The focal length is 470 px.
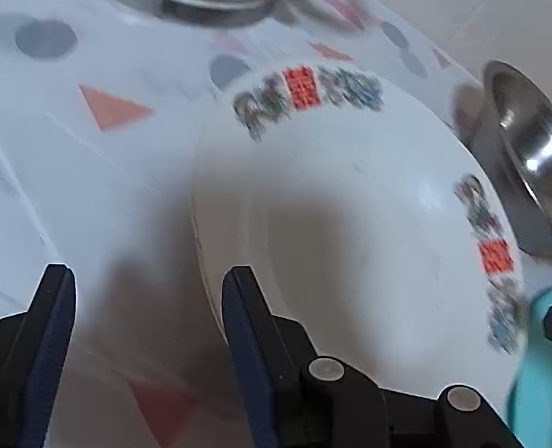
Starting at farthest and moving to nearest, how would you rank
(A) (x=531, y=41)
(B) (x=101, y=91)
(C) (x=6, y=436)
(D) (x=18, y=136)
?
(A) (x=531, y=41), (B) (x=101, y=91), (D) (x=18, y=136), (C) (x=6, y=436)

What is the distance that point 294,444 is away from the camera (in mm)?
74

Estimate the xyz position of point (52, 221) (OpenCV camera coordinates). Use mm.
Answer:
(-83, 1, 164)

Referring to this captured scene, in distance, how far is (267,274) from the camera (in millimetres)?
195

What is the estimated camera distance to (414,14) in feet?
1.31

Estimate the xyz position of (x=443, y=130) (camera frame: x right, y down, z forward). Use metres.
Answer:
(0.104, -0.052, 0.270)

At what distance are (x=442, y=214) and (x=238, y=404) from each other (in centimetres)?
15.9

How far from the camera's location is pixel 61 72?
193 millimetres

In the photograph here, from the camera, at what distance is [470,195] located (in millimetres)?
266

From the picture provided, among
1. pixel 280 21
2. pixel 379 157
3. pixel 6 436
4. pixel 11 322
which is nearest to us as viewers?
pixel 6 436

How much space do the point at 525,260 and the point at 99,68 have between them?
31.8 centimetres

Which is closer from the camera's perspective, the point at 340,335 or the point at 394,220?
the point at 340,335

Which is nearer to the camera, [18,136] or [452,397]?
[452,397]

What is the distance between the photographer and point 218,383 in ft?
0.56

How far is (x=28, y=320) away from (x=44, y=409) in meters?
0.02

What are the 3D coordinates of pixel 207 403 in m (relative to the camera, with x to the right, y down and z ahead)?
(-0.022, 0.067, 0.167)

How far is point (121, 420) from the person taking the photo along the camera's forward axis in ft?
0.48

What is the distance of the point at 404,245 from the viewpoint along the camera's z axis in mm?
258

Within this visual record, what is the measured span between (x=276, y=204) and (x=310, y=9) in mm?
185

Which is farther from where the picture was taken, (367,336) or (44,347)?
(367,336)

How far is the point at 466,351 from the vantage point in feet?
0.73

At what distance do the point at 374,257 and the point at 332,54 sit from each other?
0.14 meters

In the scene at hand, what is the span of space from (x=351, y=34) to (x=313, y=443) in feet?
1.04
